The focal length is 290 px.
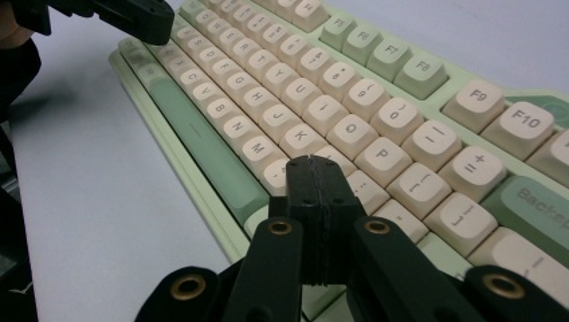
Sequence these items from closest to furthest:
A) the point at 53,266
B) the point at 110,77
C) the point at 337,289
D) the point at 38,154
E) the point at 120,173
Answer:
the point at 337,289, the point at 53,266, the point at 120,173, the point at 38,154, the point at 110,77

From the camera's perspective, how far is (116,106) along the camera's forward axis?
227 mm

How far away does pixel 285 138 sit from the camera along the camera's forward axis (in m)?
0.140

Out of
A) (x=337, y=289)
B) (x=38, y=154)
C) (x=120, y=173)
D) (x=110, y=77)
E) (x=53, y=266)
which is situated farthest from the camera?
(x=110, y=77)

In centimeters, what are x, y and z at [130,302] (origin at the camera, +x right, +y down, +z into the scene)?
(-7.4, 6.9, 14.0)

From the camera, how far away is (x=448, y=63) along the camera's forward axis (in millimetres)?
147

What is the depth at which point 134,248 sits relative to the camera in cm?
15.6

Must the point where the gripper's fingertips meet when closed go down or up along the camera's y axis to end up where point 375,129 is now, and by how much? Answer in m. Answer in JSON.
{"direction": "up", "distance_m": 0.021}

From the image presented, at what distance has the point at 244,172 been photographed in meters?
0.137

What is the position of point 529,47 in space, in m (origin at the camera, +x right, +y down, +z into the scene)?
(0.152, -0.070, 0.180)

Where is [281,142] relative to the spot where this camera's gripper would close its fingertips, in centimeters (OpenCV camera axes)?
(-1.0, -1.5, 3.0)

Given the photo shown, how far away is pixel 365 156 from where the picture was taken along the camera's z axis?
12.5cm

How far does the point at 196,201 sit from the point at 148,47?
5.64 inches

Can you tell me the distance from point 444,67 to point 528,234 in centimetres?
7.9

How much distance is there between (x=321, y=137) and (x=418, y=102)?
4.9 cm

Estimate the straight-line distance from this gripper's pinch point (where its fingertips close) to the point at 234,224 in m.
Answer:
0.040

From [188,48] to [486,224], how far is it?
7.70 inches

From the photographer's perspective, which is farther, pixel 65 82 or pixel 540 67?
pixel 65 82

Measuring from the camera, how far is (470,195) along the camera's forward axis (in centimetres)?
10.9

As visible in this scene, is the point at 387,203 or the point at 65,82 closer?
the point at 387,203

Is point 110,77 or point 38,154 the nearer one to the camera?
point 38,154

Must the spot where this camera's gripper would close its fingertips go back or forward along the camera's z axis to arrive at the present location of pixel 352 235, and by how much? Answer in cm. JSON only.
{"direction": "back", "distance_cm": 4.3}

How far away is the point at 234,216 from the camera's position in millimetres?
131

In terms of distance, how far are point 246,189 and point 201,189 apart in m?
0.025

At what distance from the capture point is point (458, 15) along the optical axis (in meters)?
0.209

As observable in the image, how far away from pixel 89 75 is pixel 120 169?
12.7 cm

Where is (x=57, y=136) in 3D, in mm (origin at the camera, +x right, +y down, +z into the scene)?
(-173, -19, 221)
